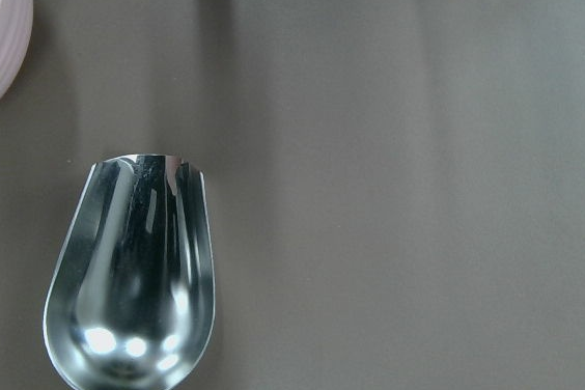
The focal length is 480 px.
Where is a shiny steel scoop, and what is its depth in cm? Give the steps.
Position in the image: (131, 305)
Opposite edges: (56, 269), (213, 317)
Apparent span = √((213 − 56)² + (317 − 269)²) = 164 px
True span ≈ 9.6 cm
Depth = focal length × true span ÷ apparent span = 480 × 9.6 ÷ 164 = 28.1 cm
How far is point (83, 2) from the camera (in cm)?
32.5
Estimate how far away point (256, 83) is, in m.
0.32
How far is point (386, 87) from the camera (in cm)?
31.9
